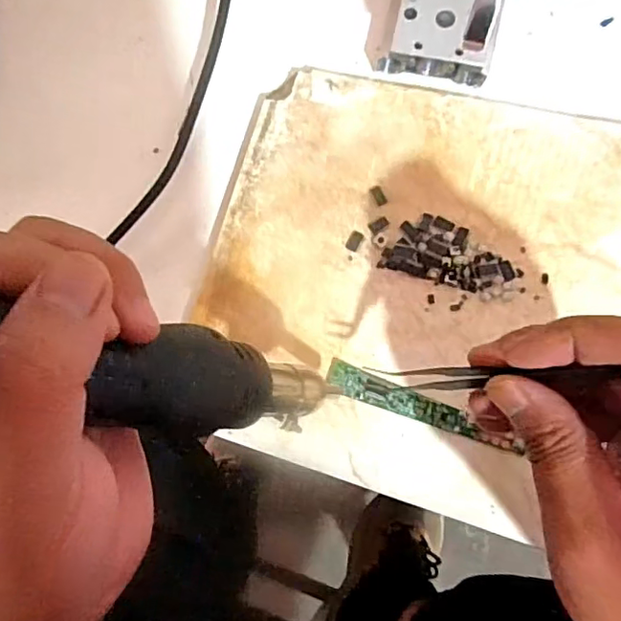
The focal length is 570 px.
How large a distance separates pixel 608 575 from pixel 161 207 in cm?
25.6

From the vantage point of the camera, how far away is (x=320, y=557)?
922mm

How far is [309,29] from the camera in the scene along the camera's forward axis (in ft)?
1.14

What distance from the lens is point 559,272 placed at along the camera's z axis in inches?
12.51

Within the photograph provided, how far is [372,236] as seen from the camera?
314mm

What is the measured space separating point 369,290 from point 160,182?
0.425ft

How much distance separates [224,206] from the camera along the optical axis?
0.32m

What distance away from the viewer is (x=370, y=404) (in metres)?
0.30

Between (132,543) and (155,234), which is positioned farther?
(155,234)

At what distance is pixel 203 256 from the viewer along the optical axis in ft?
1.04

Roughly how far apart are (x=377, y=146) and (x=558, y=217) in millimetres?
100

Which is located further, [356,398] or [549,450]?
[356,398]

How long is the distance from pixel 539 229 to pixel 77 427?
0.27 meters

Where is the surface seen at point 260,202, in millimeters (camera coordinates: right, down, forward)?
(-30, -59, 315)

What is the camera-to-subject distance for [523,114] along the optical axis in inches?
13.09

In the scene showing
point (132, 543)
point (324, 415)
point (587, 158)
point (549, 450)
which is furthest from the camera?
point (587, 158)

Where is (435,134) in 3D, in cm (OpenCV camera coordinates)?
(6.4, -9.4, 32.7)

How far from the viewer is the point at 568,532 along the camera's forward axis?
198 millimetres

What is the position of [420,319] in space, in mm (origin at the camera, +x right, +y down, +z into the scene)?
(54, 5, 309)

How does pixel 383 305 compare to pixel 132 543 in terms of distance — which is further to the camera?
pixel 383 305

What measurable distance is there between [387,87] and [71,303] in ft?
0.85

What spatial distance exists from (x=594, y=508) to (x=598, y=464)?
1.7 centimetres

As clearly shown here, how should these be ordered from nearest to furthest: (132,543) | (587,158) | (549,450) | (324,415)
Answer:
(132,543) → (549,450) → (324,415) → (587,158)
